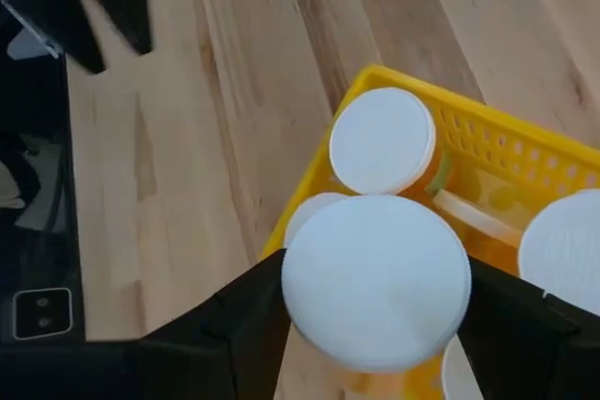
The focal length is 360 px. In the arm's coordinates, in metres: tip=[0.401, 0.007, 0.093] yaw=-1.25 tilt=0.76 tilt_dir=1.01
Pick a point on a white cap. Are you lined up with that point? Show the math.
White cap: pixel (376, 278)
Spot straight below the gripper: (375, 262)
Gap right in the image ≈ 0.012 m
Gap up in the image ≈ -0.004 m
Image right, in the arm's axes = (cos(yaw), sin(yaw)) = (cos(-1.25), sin(-1.25)) = (0.315, -0.949)
Image up, in the arm's axes = (-sin(yaw), cos(yaw)) = (0.949, 0.315)
Move = gap right · image right + gap up · image up = 0.012 · (0.315, -0.949) + (-0.004) · (0.949, 0.315) = (0.000, -0.013) m
Goal = tip + move = (0.401, 0.007) + (0.000, -0.013) = (0.401, -0.006) m
Distance to move = √(0.000² + (-0.013)²) = 0.013 m
Lined up (within 0.02 m)? 0.013 < 0.02, so yes
